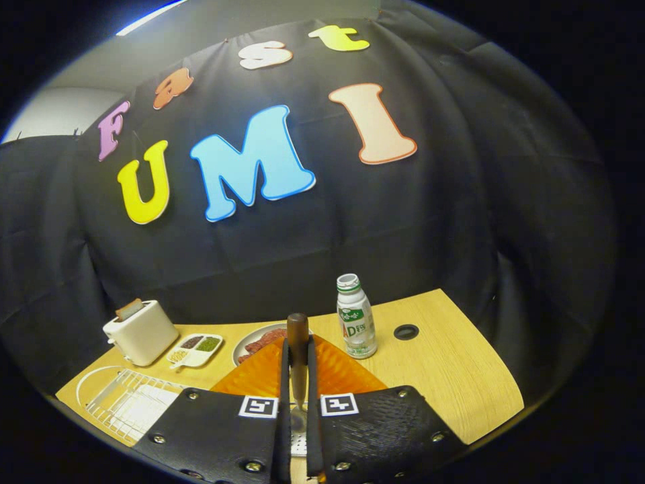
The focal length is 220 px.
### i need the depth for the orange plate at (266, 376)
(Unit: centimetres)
8.5 cm

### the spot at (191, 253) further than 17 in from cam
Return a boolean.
True

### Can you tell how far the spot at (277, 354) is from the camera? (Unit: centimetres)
11.0 cm

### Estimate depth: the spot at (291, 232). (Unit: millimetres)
580 mm

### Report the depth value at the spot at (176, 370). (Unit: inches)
15.4 in

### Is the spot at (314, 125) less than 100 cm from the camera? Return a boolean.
True

